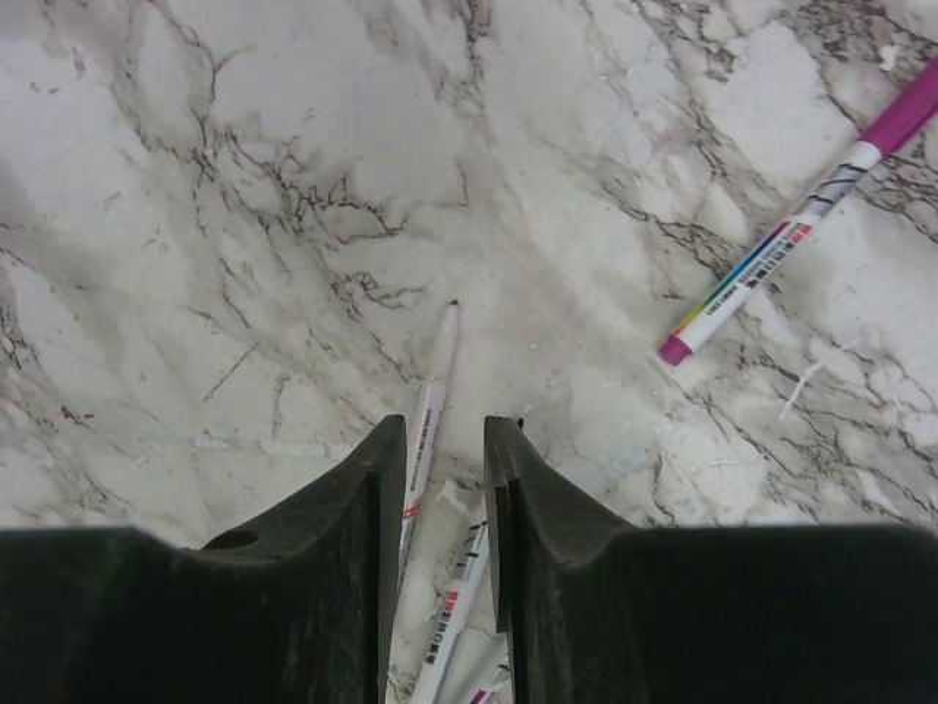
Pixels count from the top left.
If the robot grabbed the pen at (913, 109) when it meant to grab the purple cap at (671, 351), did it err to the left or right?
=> right
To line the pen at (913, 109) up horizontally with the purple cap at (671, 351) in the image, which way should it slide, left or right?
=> left
